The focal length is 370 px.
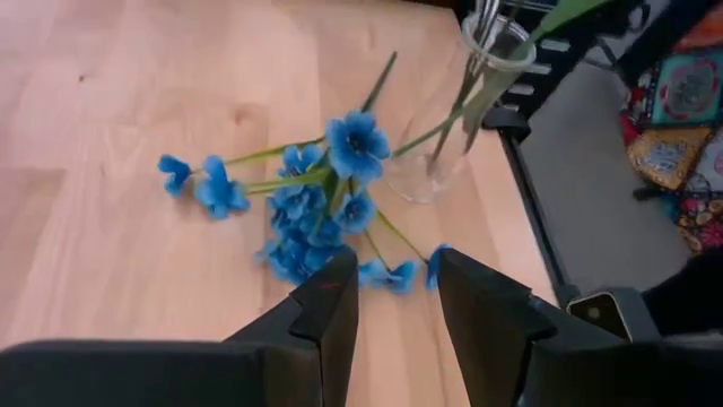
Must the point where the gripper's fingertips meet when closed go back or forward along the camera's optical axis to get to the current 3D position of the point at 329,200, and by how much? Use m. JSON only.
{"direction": "forward", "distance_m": 0.138}

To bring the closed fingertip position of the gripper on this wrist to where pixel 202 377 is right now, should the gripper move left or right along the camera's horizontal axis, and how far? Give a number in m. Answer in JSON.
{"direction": "left", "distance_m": 0.026}

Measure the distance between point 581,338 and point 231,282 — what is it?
0.231 meters

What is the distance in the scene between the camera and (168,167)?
258 mm

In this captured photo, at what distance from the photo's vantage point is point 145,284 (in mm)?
237

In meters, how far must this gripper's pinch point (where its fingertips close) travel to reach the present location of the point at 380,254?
0.174

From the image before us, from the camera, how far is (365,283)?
269 millimetres

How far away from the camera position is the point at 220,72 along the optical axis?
347 millimetres

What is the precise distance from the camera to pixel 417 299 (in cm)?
27.2

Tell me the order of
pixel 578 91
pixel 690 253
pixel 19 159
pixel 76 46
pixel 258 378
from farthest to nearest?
pixel 578 91 → pixel 690 253 → pixel 76 46 → pixel 19 159 → pixel 258 378

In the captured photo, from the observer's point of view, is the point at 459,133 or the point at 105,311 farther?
the point at 459,133

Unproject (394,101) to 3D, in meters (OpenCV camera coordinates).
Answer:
(0.031, -0.110, 0.380)

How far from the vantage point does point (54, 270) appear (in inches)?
9.03

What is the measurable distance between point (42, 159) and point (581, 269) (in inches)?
65.63

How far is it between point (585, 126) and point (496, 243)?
2.061 m

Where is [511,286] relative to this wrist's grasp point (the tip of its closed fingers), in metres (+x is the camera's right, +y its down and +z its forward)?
(0.022, -0.002, -0.030)

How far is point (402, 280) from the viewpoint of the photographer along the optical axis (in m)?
0.259

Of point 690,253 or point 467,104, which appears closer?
point 467,104

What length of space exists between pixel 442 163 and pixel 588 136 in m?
2.026

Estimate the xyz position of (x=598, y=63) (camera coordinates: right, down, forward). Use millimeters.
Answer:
(1540, -946, 2390)

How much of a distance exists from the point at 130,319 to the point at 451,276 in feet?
0.713

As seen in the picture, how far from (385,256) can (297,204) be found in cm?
8.5

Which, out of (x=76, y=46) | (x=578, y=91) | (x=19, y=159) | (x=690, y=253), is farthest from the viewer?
(x=578, y=91)

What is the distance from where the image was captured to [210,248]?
0.258m

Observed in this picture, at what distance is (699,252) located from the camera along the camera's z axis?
163.9cm

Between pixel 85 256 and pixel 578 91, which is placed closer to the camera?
pixel 85 256

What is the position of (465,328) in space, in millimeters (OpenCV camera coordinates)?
(24, 29, 87)
